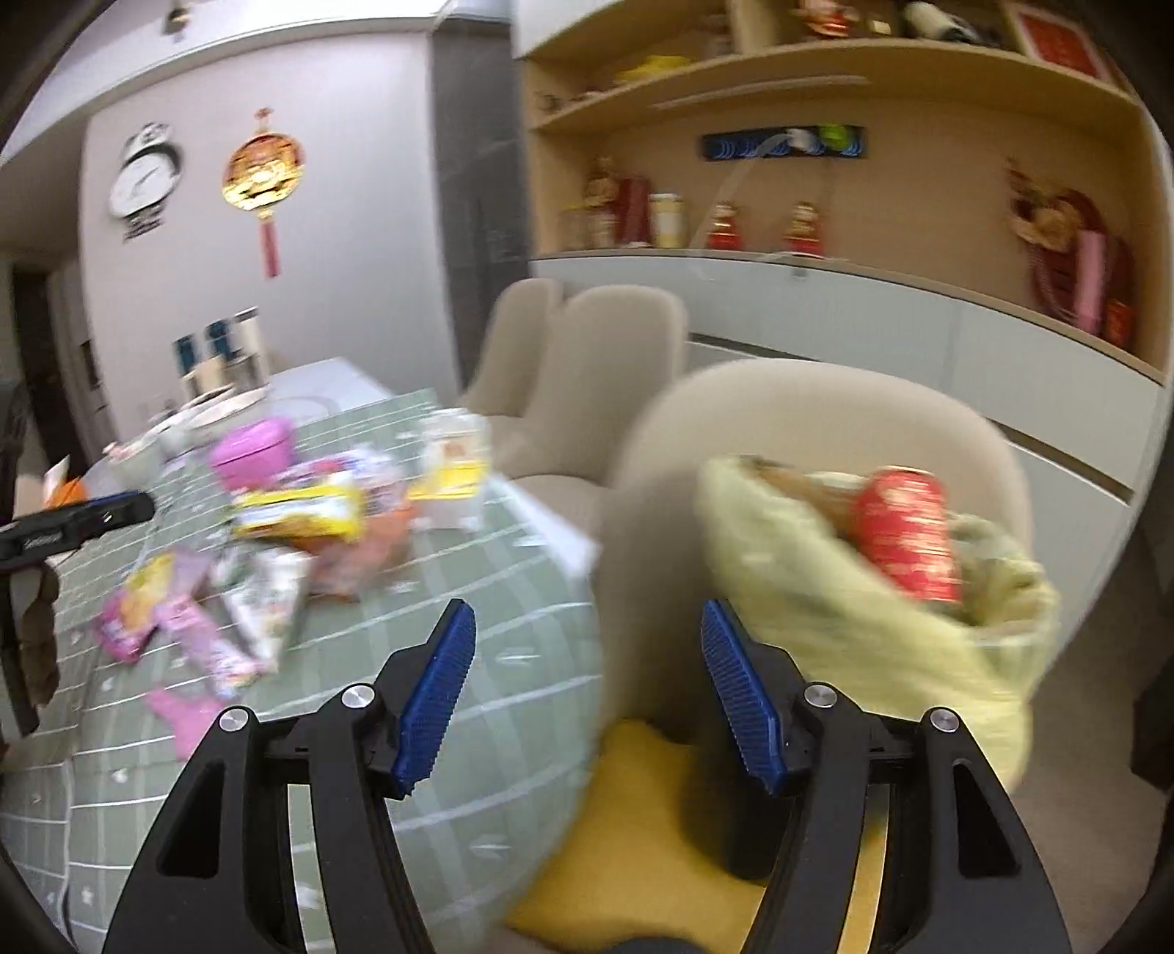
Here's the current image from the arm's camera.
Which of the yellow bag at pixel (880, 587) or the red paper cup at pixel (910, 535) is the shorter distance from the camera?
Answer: the yellow bag
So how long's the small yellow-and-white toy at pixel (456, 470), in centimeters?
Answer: ~9.9 centimeters
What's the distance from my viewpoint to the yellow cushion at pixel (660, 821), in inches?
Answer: ~12.2 inches
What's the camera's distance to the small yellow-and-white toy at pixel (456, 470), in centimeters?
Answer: ~36.6 centimeters
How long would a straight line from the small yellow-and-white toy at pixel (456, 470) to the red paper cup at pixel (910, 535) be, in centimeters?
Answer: ~33.0 centimeters
